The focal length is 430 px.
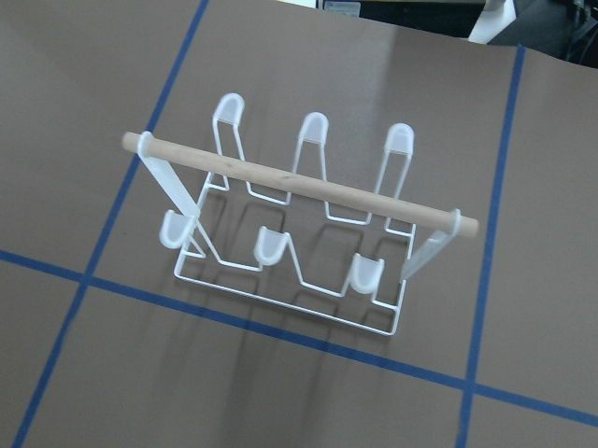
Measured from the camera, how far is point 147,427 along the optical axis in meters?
0.409

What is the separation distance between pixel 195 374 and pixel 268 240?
0.668ft

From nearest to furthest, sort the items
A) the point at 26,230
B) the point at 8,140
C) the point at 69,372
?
the point at 69,372 → the point at 26,230 → the point at 8,140

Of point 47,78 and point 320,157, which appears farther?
point 47,78

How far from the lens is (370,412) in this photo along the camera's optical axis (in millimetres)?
411

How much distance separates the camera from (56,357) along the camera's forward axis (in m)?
0.429

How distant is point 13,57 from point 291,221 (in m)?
0.409

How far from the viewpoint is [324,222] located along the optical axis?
46.5cm

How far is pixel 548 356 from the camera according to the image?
0.424m

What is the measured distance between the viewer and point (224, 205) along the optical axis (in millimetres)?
471

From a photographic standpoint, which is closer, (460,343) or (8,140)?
(460,343)

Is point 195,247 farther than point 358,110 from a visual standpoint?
No

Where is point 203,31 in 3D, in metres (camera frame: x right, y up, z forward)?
(-0.122, 0.241, 0.544)

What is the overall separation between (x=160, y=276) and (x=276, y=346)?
5.55 inches

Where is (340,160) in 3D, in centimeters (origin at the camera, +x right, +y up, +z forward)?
(4.6, 7.1, 48.8)

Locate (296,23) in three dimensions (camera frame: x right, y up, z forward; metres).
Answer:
(-0.004, 0.251, 0.545)

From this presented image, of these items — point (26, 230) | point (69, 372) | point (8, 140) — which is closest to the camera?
point (69, 372)

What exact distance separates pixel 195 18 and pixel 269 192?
260 millimetres

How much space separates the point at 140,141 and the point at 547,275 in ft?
1.347

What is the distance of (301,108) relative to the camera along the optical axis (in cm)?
50.9

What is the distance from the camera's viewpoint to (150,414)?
0.412 metres

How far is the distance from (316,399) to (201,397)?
111 millimetres

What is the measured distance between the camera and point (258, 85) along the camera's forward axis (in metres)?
0.519
